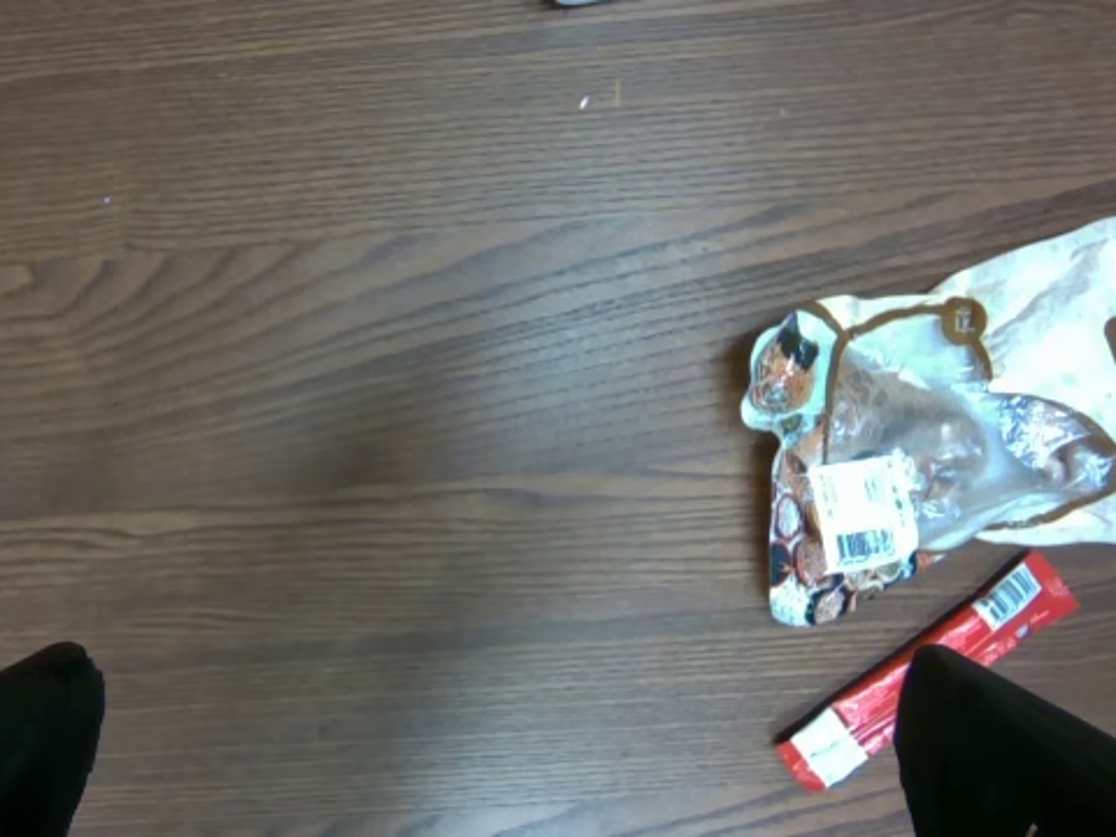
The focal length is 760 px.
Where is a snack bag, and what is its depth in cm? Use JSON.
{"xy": [993, 408], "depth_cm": 34.4}
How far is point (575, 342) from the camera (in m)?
0.364
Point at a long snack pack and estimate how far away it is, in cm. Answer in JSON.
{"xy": [1026, 603], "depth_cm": 35.9}
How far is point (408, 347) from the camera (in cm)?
36.4
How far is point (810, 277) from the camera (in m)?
0.363
